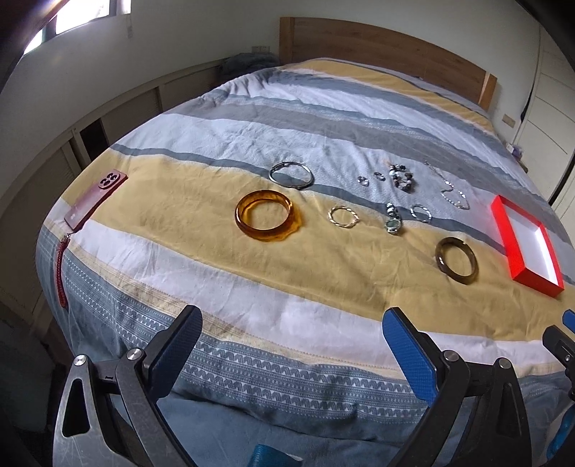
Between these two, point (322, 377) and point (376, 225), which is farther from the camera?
point (376, 225)

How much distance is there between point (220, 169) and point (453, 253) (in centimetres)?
38.5

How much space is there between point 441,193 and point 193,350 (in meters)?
0.457

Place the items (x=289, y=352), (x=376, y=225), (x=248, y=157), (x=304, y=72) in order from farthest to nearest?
(x=304, y=72), (x=248, y=157), (x=376, y=225), (x=289, y=352)

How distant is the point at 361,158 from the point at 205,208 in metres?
0.302

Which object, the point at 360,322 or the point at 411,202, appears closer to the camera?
the point at 360,322

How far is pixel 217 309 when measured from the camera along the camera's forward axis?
201 mm

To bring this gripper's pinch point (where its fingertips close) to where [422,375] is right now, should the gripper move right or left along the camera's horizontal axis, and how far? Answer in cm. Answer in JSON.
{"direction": "right", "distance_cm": 5.0}

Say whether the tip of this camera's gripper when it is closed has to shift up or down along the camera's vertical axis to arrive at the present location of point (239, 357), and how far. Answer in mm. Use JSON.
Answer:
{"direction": "down", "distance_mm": 59}

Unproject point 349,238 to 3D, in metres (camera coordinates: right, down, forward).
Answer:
(0.072, -0.007, 0.269)

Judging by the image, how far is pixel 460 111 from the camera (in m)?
0.948

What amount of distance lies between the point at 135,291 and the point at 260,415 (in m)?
0.174

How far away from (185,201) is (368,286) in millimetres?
266

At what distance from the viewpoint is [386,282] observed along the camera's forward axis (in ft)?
0.758

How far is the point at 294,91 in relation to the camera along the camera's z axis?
2.396 feet

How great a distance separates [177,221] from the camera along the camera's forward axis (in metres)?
0.265

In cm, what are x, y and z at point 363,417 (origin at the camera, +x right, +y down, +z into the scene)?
(6.0, 14.7, 13.8)

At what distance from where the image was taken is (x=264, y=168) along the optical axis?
1.145ft

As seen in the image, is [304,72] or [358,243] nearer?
[358,243]

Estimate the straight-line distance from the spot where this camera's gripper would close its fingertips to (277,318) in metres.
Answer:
0.084

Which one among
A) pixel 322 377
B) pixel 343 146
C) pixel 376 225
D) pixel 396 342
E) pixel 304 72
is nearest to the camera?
pixel 396 342

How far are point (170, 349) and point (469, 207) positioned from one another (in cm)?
49.3

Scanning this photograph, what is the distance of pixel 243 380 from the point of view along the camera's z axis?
14.9 centimetres

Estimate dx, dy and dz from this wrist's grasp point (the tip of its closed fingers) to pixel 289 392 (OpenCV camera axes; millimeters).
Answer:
(-2, 82, 15)

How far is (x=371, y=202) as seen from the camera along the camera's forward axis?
0.319 m

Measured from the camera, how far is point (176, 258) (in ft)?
0.745

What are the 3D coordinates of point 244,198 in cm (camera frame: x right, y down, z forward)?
(-6.5, -6.2, 29.1)
